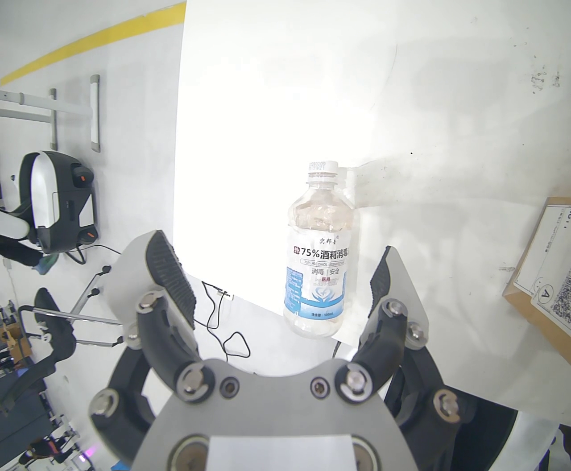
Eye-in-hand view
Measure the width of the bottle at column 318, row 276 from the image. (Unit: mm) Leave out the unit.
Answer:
61
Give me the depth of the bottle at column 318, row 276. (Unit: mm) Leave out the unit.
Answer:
205
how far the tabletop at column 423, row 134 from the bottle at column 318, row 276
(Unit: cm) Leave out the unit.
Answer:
16.8
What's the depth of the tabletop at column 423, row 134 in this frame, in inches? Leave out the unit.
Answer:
7.7
